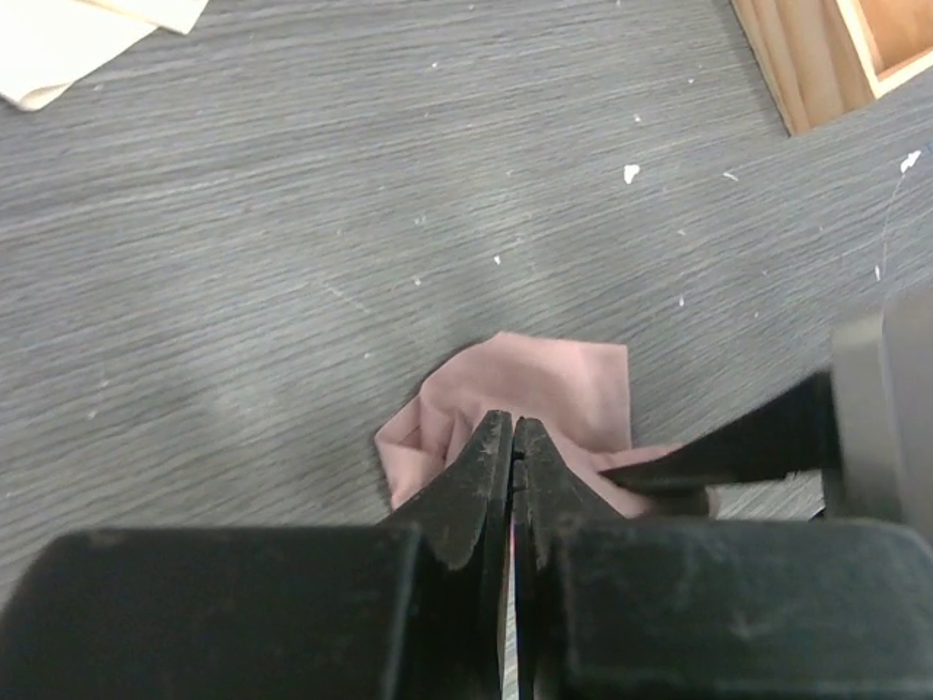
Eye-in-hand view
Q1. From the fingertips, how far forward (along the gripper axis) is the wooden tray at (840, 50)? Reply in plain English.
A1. 22.2 cm in the pointing direction.

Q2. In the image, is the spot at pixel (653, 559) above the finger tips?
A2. No.

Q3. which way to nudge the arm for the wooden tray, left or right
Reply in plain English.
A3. I'd say right.

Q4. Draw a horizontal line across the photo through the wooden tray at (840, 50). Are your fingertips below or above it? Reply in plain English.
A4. In the photo, the fingertips are below the wooden tray at (840, 50).

